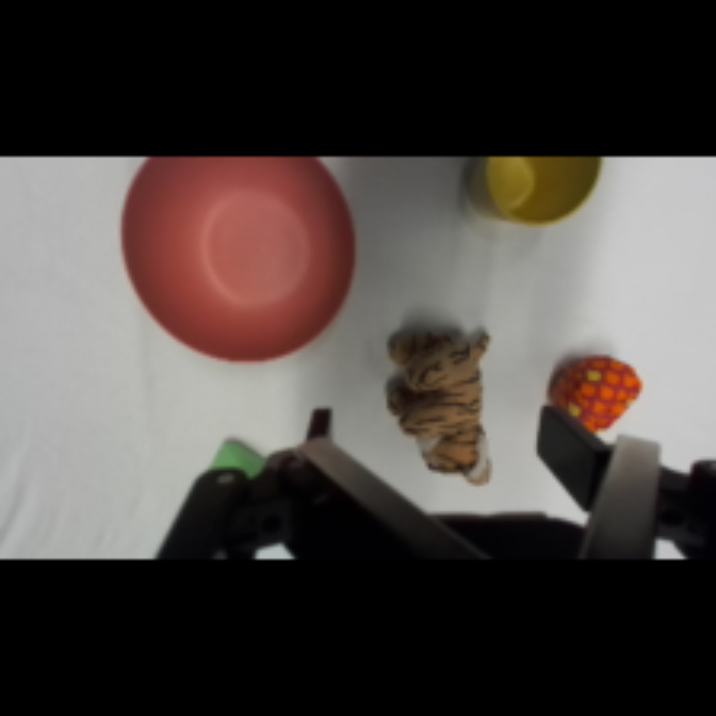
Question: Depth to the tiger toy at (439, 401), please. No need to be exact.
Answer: 31 cm

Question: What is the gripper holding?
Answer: Nothing; its jaws are open.

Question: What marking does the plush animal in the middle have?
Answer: It has dark stripes across its body.

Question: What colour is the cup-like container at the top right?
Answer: The container at the top right is yellow.

